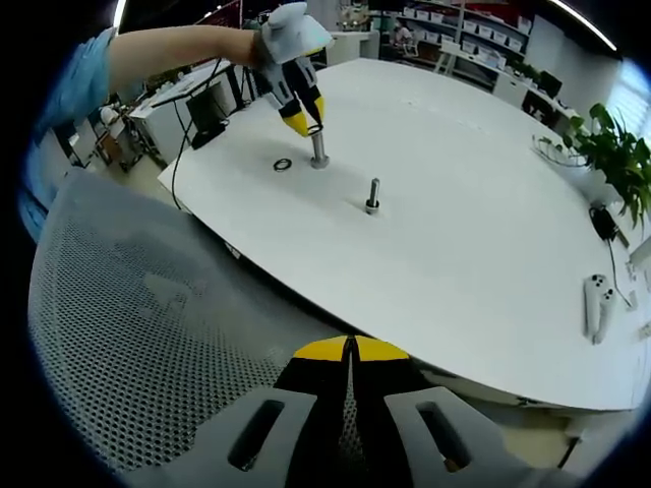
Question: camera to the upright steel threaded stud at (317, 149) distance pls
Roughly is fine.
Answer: 343mm.

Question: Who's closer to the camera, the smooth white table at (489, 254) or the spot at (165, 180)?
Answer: That's the smooth white table at (489, 254).

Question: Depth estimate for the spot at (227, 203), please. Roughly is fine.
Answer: Close to 340mm.

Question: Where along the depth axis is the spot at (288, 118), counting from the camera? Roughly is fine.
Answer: Roughly 268mm.

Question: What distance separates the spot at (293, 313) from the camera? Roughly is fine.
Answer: About 250mm from the camera.

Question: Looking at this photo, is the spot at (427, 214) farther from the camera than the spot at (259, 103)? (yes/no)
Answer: no

